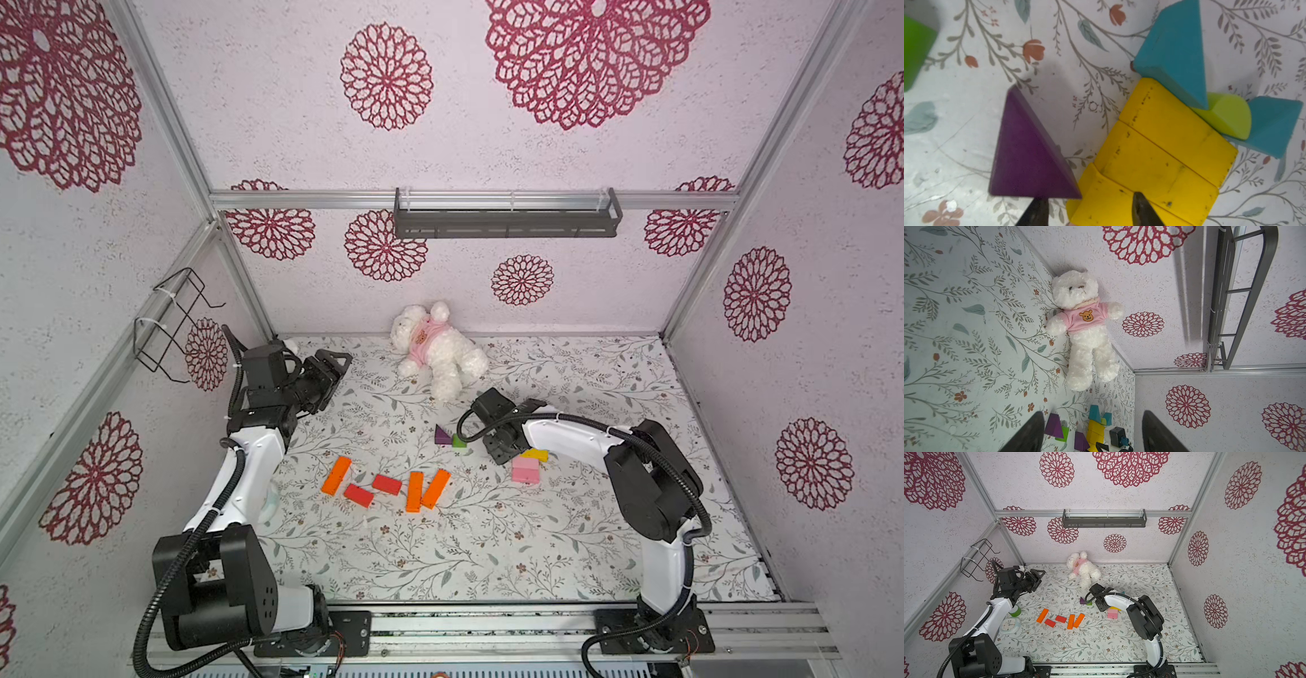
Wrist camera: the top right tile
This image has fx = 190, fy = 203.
Question: Please find the distance between the lime half-cylinder at 1230,117 and the gripper's fingertips. Give it in cm.
Answer: 9 cm, roughly.

Question: Does the purple triangle at 1029,161 appear on the left or right relative to the tool tip?
Answer: Left for the purple triangle at 1029,161.

Question: Vertically, in the tool's frame, how far is it from the tool tip's line to the purple triangle at 1029,161 in cm?
Answer: I'd say 2 cm up.

Question: For this image, determine the depth of the purple triangle at 1029,161. Give it in cm.
Answer: Somewhere near 9 cm.

